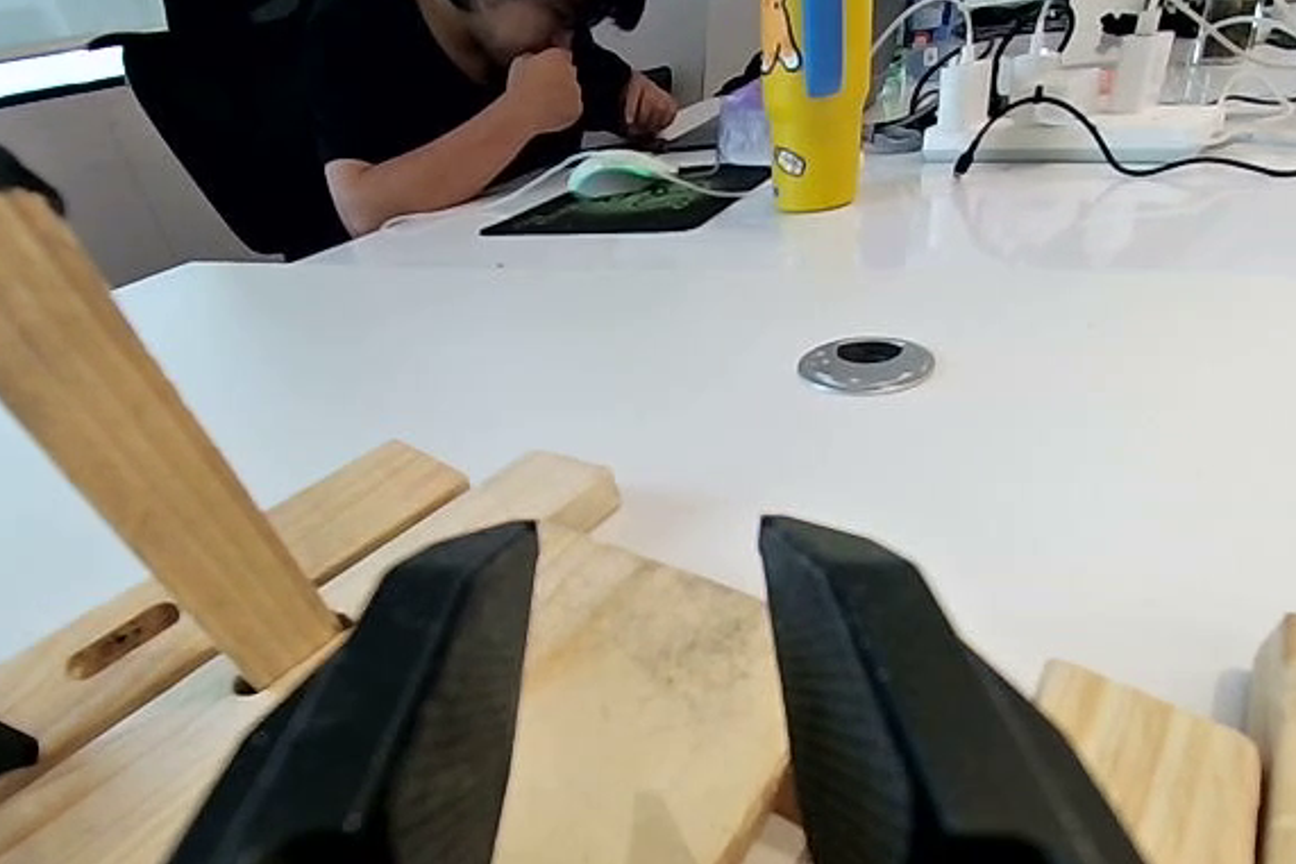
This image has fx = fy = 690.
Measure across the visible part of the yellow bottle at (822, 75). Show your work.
Real size ≈ 7.7 cm
Opposite edges: (763, 75), (868, 75)
Size in the image = 868 - 763 = 105 px
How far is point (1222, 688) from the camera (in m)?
0.15
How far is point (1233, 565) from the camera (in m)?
0.18
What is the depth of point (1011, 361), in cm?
29.1
